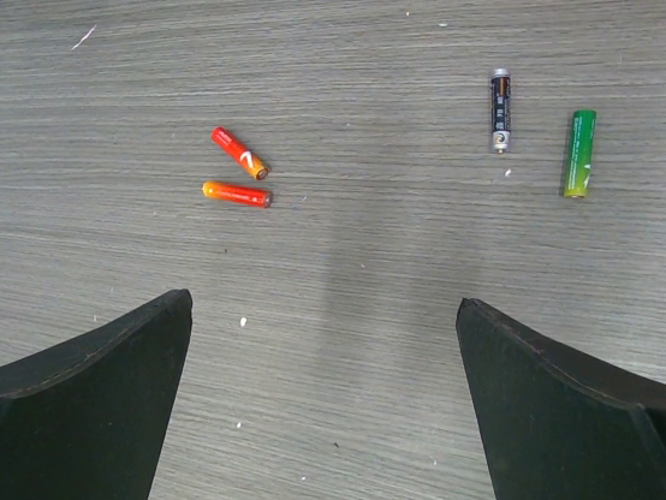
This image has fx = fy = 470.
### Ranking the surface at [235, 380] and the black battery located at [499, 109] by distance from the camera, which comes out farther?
surface at [235, 380]

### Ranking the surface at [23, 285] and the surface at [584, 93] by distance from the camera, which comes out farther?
surface at [23, 285]

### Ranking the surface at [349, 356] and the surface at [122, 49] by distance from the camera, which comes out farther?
surface at [122, 49]

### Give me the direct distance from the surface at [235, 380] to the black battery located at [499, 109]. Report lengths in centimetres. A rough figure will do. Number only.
21

